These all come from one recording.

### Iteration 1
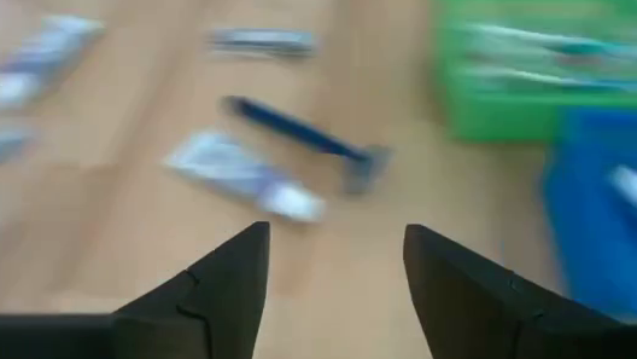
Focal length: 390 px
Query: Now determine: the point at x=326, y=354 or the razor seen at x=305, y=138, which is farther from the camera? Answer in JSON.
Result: {"estimate": "razor seen at x=305, y=138"}
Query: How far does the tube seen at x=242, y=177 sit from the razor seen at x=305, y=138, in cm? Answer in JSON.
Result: {"estimate_cm": 5.0}
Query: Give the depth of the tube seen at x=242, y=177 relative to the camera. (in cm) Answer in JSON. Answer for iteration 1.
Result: {"estimate_cm": 23.4}

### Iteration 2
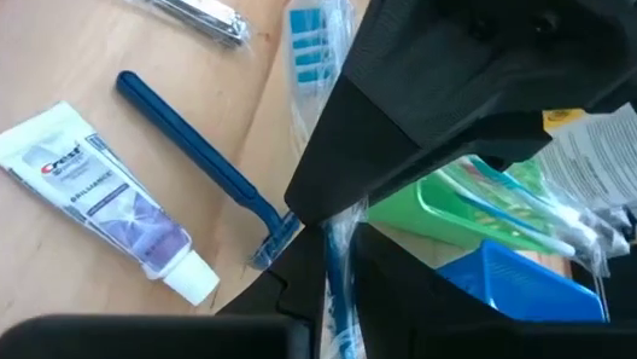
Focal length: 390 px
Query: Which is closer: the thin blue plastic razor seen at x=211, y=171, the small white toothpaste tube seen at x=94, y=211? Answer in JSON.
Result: {"estimate": "small white toothpaste tube"}
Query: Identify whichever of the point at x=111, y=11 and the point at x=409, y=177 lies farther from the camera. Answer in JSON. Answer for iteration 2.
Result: {"estimate": "point at x=111, y=11"}
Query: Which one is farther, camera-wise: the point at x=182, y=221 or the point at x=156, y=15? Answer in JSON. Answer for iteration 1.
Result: {"estimate": "point at x=156, y=15"}
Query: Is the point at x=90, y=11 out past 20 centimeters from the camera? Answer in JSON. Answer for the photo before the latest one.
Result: {"estimate": true}
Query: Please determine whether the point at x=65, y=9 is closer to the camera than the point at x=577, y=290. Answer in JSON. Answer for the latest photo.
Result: {"estimate": true}
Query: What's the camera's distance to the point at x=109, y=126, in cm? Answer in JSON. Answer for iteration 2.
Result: {"estimate_cm": 17.4}
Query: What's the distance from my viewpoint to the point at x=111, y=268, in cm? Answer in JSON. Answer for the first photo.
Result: {"estimate_cm": 21.8}
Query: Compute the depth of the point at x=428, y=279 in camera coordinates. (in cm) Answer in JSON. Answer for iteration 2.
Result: {"estimate_cm": 7.2}
